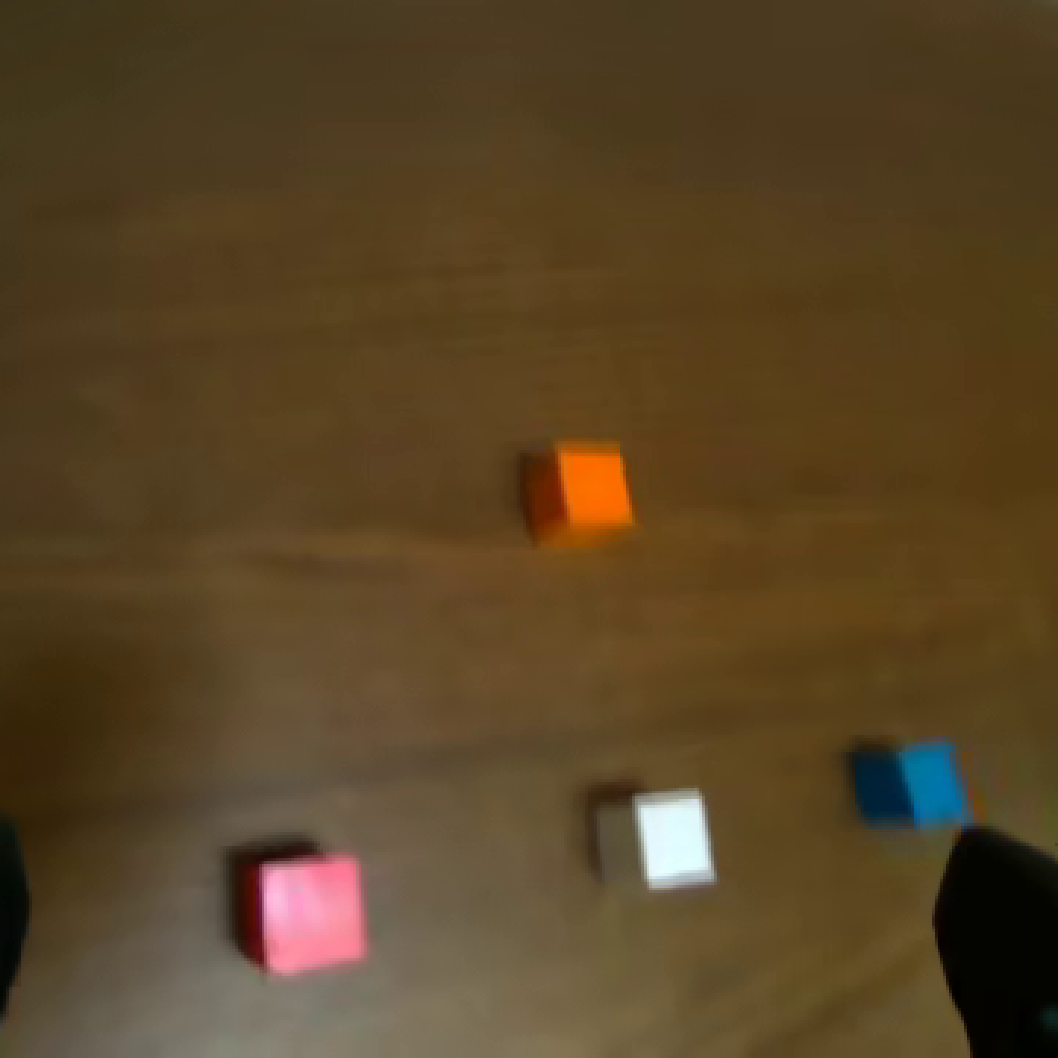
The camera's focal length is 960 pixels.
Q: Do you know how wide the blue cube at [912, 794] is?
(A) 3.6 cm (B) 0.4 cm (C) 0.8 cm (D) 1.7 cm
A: A
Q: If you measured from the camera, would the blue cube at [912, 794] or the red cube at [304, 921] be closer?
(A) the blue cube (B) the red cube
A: B
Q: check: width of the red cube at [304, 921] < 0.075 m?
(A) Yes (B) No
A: A
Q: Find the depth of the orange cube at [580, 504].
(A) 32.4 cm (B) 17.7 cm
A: A
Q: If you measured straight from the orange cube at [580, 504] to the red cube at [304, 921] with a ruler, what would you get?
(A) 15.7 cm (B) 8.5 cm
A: A
